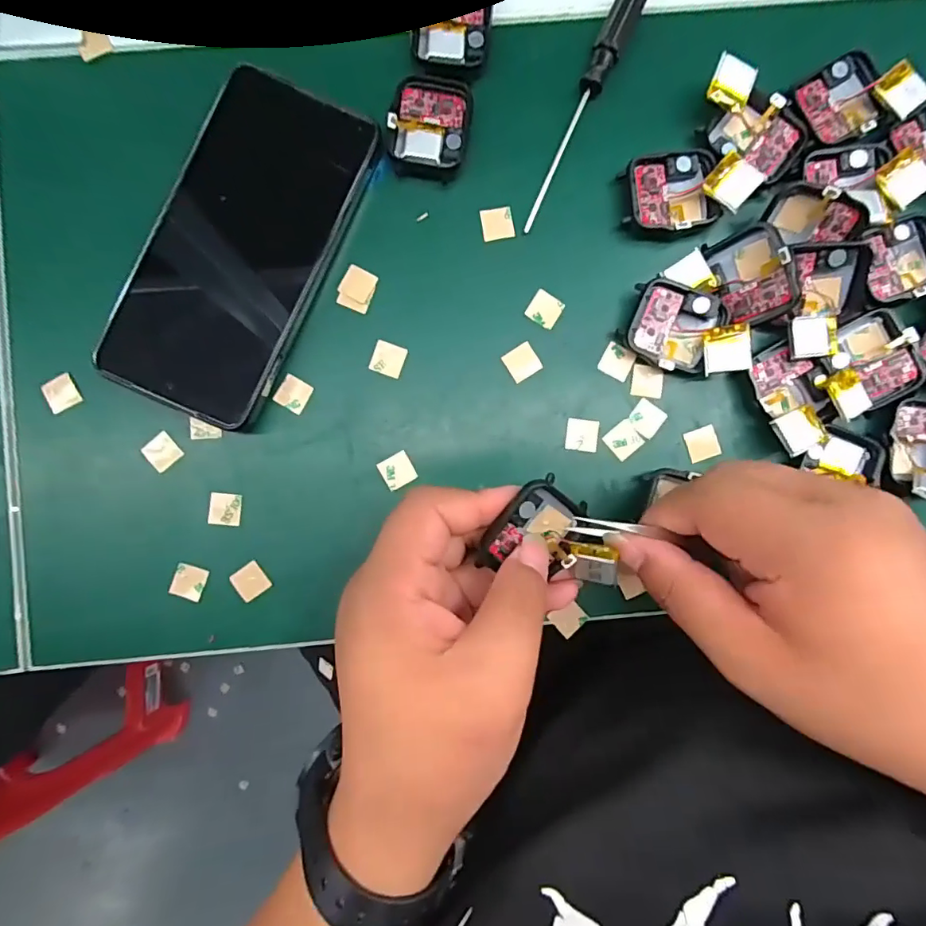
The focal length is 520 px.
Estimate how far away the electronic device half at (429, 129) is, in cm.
25.0
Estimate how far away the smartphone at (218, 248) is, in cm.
24.5
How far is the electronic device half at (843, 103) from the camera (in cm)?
25.1
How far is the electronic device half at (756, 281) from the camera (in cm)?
24.1
